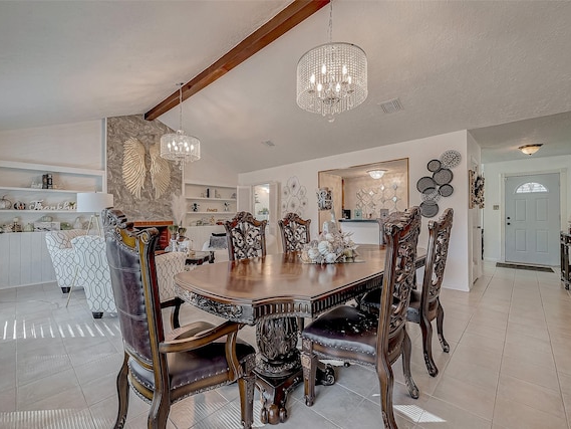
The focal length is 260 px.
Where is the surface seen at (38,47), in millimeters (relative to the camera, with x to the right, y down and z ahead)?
(-2300, -1552, 2449)

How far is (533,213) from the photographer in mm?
5990

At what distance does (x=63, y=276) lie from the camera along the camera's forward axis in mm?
3877

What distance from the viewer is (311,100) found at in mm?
2810

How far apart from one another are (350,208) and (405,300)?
6437mm

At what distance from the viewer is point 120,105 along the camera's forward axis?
4946 mm

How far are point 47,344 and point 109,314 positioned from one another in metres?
0.78

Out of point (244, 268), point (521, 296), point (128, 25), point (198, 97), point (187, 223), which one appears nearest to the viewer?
point (244, 268)

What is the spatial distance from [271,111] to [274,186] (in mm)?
2410

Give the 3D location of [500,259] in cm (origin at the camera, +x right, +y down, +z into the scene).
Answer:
(512, 108, 634)

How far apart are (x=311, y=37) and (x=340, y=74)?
3.84 feet

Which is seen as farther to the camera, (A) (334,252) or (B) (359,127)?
(B) (359,127)

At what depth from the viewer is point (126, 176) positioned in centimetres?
581

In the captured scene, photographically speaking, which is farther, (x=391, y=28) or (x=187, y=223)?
(x=187, y=223)

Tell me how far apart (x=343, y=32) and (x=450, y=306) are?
3.57m

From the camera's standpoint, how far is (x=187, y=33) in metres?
2.94

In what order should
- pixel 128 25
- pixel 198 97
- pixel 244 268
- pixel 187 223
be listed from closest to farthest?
pixel 244 268
pixel 128 25
pixel 198 97
pixel 187 223

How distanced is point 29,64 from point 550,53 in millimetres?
5291

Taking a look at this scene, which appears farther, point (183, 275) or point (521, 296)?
point (521, 296)

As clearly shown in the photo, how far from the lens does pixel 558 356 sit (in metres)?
2.18

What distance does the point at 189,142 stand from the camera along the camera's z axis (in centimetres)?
468

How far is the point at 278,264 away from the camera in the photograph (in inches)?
79.2

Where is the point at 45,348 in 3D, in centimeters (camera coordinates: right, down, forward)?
(-212, 118, 233)
